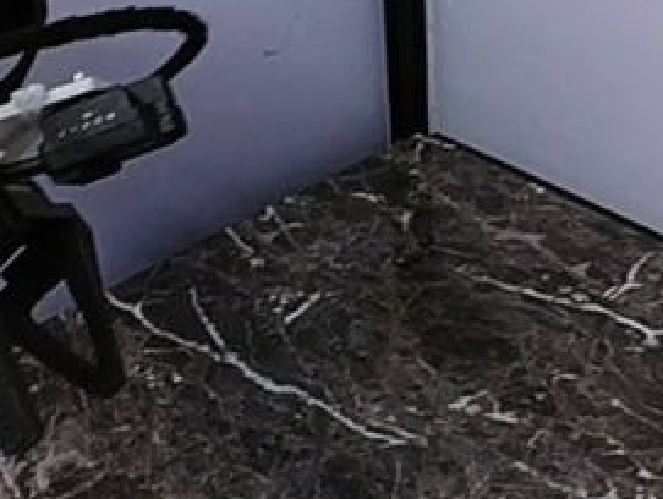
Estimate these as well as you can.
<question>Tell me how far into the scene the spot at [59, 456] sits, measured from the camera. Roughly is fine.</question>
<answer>roughly 51 centimeters</answer>
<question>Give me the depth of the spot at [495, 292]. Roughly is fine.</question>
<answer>roughly 61 centimeters</answer>
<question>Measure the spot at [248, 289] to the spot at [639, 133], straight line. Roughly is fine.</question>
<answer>roughly 34 centimeters</answer>
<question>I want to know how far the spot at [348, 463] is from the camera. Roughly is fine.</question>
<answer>roughly 49 centimeters</answer>
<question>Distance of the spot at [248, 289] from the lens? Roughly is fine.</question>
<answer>roughly 64 centimeters</answer>
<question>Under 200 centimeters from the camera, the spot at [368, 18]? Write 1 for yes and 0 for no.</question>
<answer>1</answer>
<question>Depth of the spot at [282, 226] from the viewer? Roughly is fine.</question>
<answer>roughly 70 centimeters</answer>
